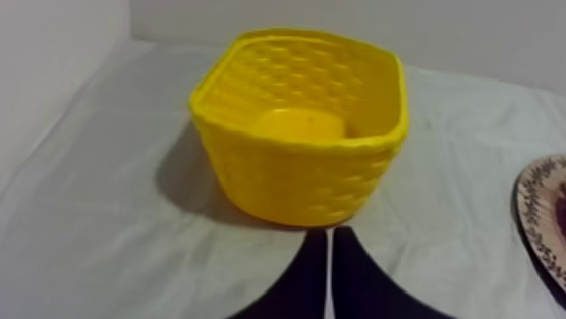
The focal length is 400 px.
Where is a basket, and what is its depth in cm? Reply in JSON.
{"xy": [299, 107], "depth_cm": 52.5}
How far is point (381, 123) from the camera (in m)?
0.423
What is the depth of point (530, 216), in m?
0.404
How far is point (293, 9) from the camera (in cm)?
63.9
